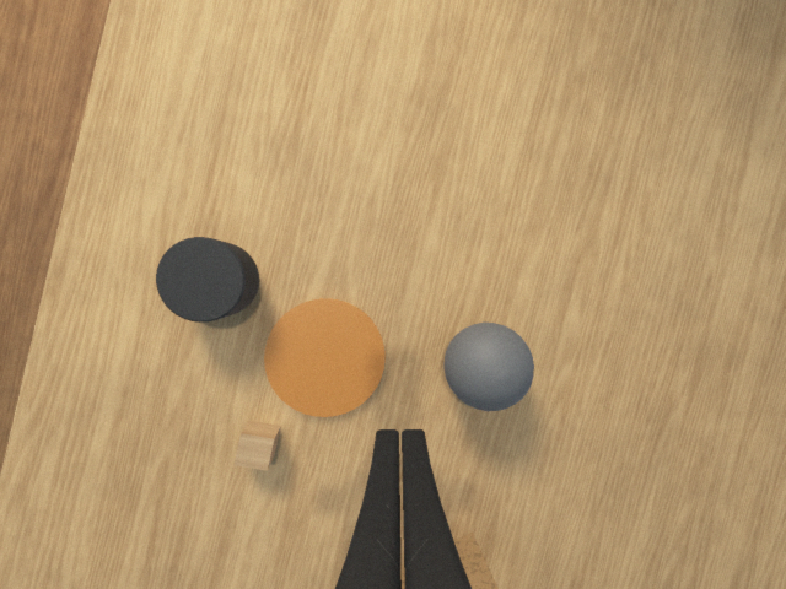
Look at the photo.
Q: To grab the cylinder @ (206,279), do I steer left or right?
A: Left
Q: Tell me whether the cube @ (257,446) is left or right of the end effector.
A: Left
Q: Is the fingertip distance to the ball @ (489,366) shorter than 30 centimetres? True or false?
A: True
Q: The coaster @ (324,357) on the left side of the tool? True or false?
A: True
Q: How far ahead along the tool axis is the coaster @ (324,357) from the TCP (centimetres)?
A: 15.7 centimetres
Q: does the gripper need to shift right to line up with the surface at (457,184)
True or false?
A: True
